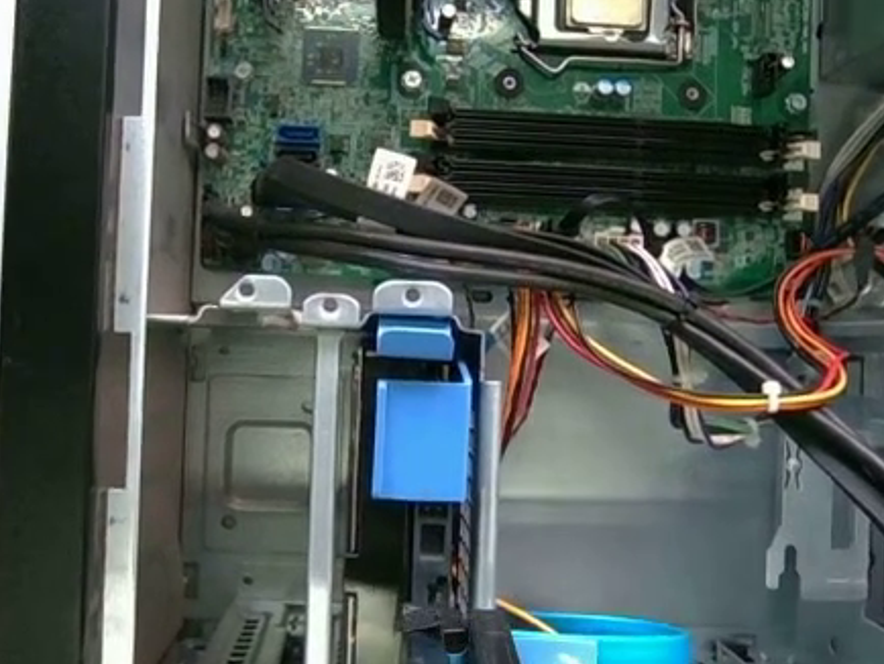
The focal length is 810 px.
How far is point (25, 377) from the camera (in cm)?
15.6
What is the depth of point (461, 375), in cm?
18.2
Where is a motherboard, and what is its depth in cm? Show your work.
Position in the image: (514, 23)
Edge pixels: (207, 42), (811, 59)
Span in the image = sqrt((811 - 207)**2 + (59 - 42)**2) = 604 px
Real span ~ 24.7 cm
Depth = focal length * real span / span in the image = 810 * 24.7 / 604 = 33.1 cm
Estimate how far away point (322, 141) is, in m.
0.317
